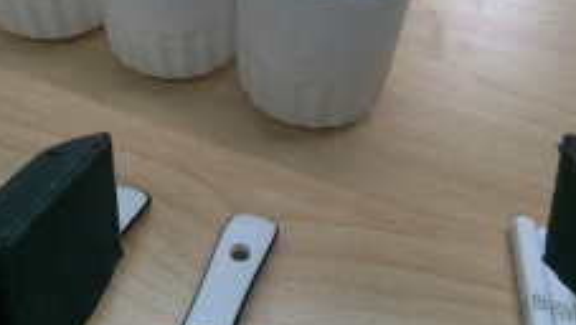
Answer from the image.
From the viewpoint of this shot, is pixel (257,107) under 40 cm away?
Yes
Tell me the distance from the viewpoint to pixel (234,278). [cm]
Roughly 16.9 cm
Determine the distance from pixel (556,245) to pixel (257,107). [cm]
Roughly 14.9 cm
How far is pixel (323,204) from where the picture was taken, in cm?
Roughly 20.1 cm
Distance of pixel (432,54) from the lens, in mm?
Roughly 259 mm
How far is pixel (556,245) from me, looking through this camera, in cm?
Roughly 9.6 cm
